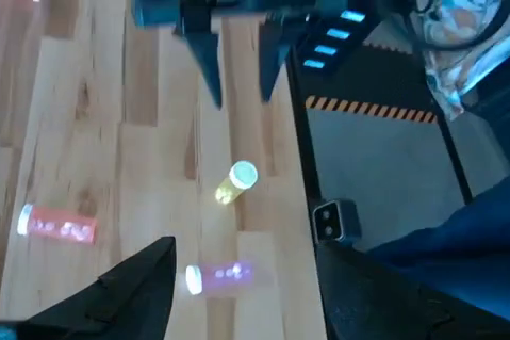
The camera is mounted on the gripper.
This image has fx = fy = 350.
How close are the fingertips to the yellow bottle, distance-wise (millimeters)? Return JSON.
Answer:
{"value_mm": 226}
